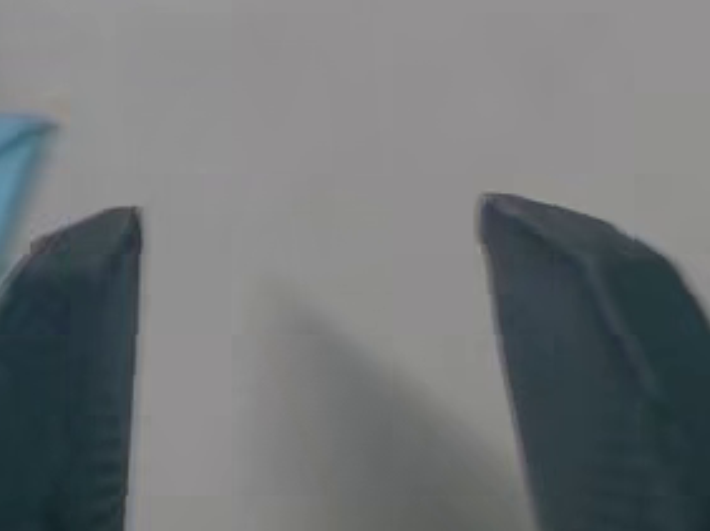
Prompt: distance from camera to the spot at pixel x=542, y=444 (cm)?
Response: 9.1 cm or so.

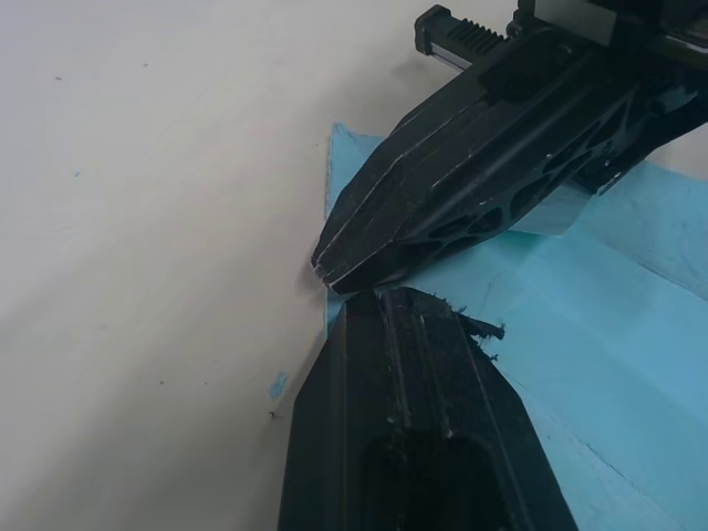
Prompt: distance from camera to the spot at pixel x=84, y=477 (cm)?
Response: 7.9 cm or so.

